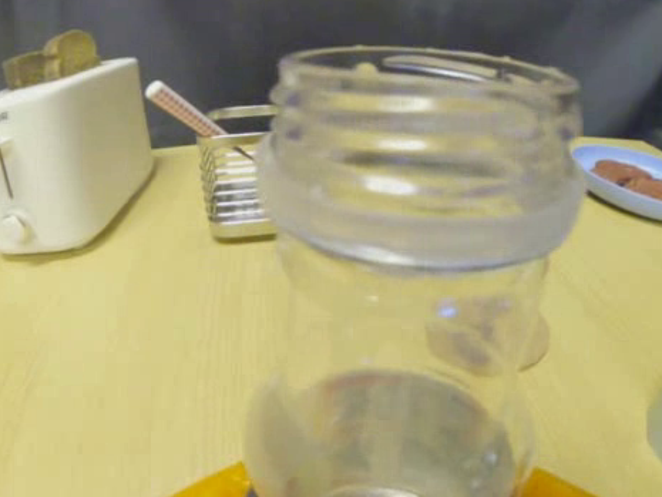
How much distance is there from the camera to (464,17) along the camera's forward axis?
665 mm

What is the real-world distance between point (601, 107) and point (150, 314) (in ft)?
2.80

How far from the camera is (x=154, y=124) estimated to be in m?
0.73

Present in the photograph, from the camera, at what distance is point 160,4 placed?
24.54 inches

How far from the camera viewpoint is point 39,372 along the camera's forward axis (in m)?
0.24

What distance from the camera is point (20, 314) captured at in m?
0.29

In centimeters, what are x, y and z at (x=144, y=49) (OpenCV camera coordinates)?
(-31.5, -37.6, 66.1)

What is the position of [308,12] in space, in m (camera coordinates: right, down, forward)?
(-0.048, -0.431, 0.654)

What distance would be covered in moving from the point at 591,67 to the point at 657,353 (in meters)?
0.72

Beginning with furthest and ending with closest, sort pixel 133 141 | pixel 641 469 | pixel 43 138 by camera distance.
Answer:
pixel 133 141
pixel 43 138
pixel 641 469

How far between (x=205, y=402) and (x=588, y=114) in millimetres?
850

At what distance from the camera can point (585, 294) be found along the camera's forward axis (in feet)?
0.99

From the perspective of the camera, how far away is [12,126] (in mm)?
282

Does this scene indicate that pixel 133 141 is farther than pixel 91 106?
Yes

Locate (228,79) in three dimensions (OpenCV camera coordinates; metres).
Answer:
(-0.173, -0.317, 0.706)

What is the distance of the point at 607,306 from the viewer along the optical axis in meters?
0.28

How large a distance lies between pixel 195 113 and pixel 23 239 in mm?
199

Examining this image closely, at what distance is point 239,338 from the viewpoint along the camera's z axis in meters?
0.27

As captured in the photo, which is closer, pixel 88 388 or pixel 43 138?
pixel 88 388

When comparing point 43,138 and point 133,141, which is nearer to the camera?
point 43,138

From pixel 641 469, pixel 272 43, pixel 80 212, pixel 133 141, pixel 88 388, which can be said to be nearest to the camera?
pixel 641 469

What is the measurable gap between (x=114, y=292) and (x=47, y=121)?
0.16 meters

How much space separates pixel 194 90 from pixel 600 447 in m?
0.76
